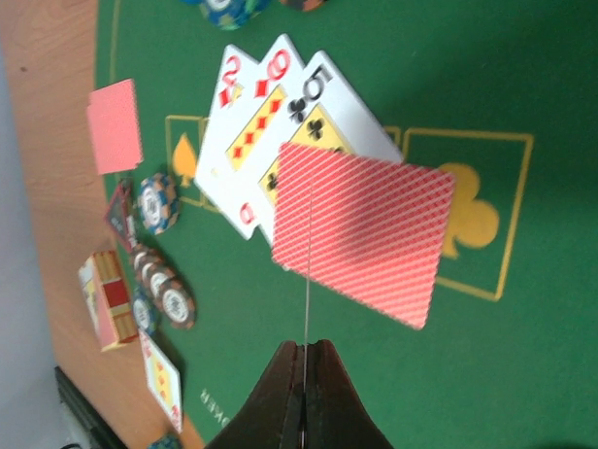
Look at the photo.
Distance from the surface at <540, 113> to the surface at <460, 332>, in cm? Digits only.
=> 7.9
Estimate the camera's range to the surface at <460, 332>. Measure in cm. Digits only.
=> 13.9
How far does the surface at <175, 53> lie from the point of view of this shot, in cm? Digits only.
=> 24.0
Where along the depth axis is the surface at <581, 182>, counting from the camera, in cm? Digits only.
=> 10.7
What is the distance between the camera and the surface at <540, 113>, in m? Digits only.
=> 0.111
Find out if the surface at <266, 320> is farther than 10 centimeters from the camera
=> Yes
